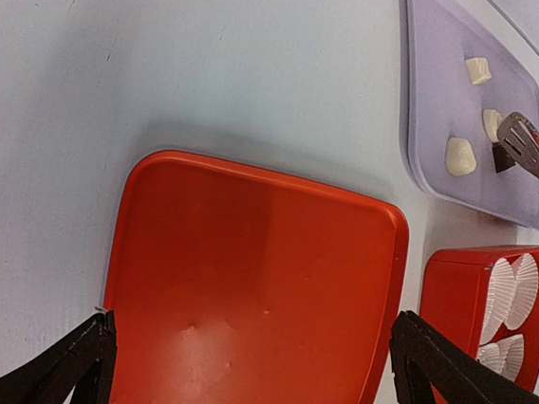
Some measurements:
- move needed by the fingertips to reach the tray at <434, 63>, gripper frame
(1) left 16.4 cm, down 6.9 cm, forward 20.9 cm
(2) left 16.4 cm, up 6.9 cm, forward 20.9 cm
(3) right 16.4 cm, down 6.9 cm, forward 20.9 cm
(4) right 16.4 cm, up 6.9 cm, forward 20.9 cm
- (4) right 16.4 cm, up 6.9 cm, forward 20.9 cm
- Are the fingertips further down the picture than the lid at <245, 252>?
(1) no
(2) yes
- (2) yes
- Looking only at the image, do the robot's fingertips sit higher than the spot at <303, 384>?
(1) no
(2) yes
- (2) yes
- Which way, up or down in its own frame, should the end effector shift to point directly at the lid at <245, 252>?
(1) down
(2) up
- (1) down
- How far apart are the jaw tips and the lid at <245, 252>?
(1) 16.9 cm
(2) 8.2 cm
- (2) 8.2 cm
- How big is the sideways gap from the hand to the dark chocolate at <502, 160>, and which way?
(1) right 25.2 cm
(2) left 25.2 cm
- (1) right 25.2 cm
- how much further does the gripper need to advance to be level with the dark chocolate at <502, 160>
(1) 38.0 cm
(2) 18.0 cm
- (2) 18.0 cm
